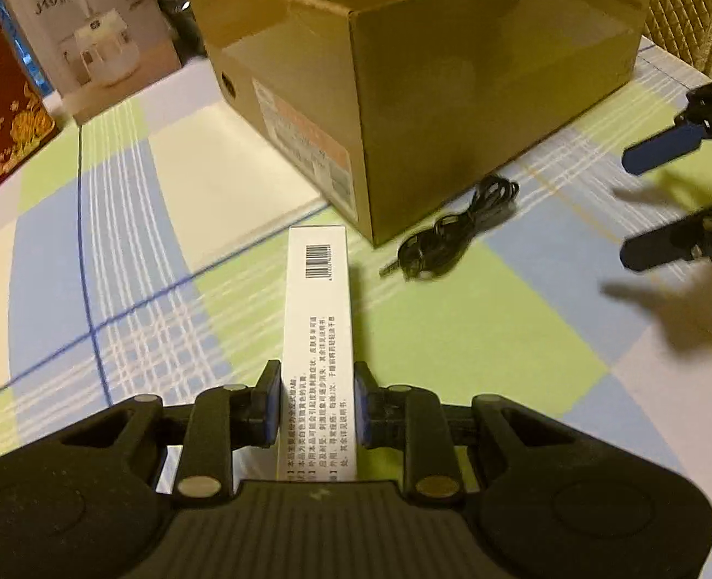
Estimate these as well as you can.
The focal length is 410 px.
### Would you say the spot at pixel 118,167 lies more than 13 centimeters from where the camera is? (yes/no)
Yes

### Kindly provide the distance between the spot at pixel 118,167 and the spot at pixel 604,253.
35.7 centimeters

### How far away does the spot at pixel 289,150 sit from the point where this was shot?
23.5 centimeters

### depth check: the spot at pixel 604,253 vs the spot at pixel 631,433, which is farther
The spot at pixel 604,253

